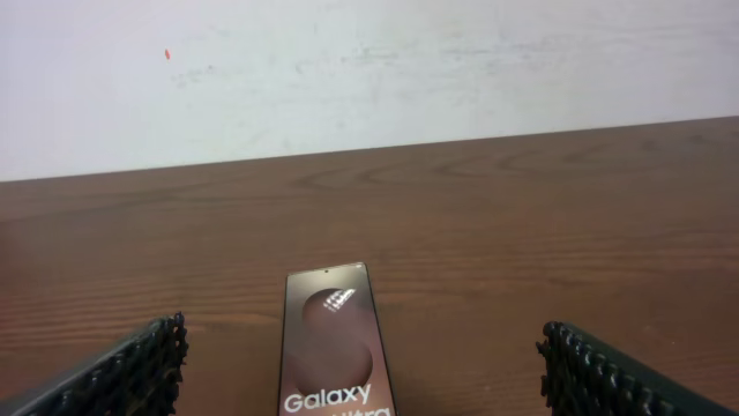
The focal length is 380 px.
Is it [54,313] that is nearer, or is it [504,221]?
[54,313]

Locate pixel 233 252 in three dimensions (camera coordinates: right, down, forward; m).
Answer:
(-0.148, 0.047, 0.401)

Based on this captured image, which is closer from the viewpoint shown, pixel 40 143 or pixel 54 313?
pixel 54 313

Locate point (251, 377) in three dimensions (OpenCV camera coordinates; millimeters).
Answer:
(-89, 123, 273)

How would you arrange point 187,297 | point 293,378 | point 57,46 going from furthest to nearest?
1. point 57,46
2. point 187,297
3. point 293,378

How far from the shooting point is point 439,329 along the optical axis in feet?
0.990

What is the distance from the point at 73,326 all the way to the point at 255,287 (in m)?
0.155

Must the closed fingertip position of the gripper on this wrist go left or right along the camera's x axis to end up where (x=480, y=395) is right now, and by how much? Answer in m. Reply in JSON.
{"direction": "right", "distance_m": 0.074}

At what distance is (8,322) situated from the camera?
12.92 inches

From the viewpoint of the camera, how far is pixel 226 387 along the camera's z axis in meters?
0.266

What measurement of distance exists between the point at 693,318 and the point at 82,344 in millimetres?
496

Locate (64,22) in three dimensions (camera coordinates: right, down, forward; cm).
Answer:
(-40.2, -24.2, 48.4)

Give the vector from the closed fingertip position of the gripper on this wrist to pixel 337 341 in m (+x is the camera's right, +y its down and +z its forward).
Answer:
(-0.026, 0.070, 0.197)

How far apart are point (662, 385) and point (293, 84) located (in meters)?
0.558

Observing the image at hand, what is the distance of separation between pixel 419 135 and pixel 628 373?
1.871ft

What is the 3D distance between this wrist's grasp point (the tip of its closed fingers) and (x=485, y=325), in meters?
0.235

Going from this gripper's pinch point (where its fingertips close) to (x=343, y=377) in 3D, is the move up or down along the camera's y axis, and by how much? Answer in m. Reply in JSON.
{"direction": "down", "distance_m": 0.085}

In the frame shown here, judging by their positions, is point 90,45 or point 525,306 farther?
point 90,45

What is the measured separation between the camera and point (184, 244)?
1.370 feet

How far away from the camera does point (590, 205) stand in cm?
44.6

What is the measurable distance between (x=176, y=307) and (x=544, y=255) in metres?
0.352

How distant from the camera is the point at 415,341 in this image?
29.3cm

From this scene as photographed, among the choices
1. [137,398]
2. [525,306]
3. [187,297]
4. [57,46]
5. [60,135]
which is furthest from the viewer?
[60,135]

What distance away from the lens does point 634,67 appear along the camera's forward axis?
23.83 inches

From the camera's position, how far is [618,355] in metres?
0.072

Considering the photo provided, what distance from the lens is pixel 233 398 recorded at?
0.851 feet

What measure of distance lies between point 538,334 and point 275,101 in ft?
1.520
